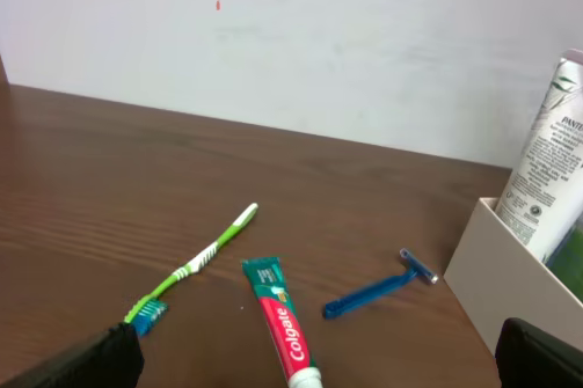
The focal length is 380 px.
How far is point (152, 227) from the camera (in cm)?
36.7
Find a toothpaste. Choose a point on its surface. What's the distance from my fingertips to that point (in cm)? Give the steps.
Where the fingertips would meet: at (306, 340), depth ≈ 9.5 cm
Toothpaste: at (262, 269), depth ≈ 32.4 cm
Forward = object depth - fingertip depth = 32.4 - 9.5 = 22.9 cm
Right of the fingertips ≈ -4.0 cm
Down from the fingertips ≈ 2.0 cm
Distance = √(forward² + right² + down²) = √(22.9² + (-4.0)² + 2.0²) = 23.3 cm
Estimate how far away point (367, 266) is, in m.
0.363
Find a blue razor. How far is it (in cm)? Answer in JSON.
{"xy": [383, 287], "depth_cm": 33.4}
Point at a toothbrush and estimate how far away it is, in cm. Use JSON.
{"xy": [148, 309], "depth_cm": 27.8}
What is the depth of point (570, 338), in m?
0.224
